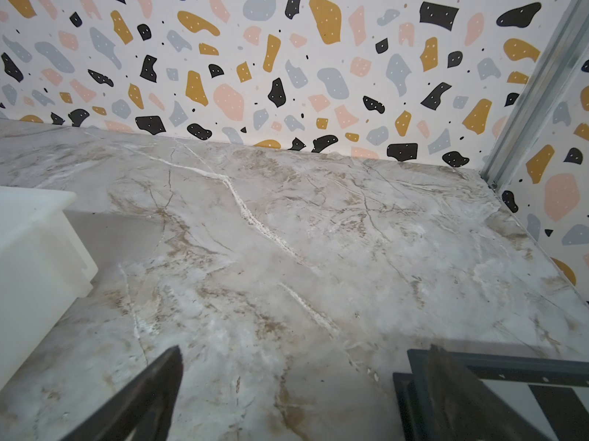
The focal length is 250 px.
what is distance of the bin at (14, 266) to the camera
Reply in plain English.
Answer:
The bin at (14, 266) sits about 6.6 inches away.
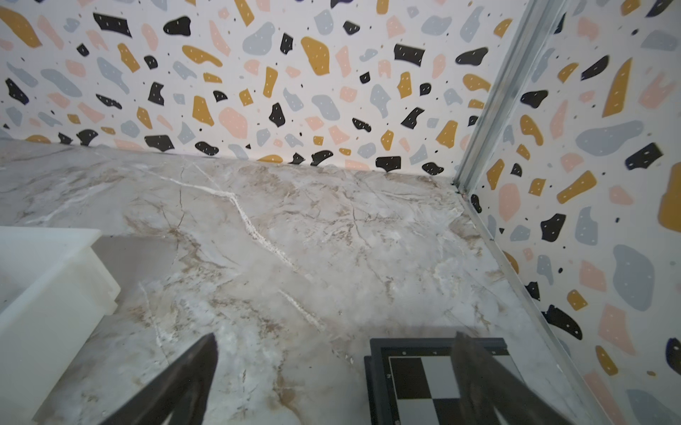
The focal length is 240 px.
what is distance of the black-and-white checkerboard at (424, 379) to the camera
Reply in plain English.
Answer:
The black-and-white checkerboard at (424, 379) sits about 7.5 inches away.
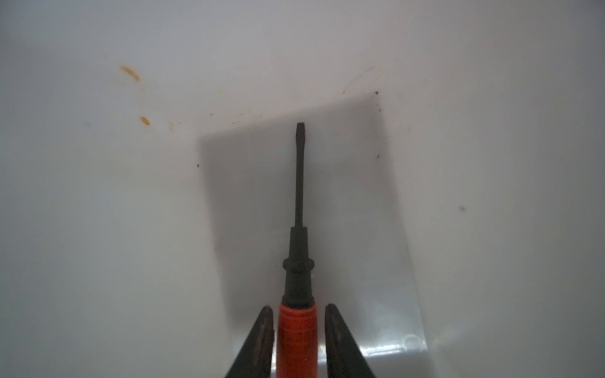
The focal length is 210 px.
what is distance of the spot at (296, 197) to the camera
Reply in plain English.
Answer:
The spot at (296, 197) sits about 4.2 inches away.
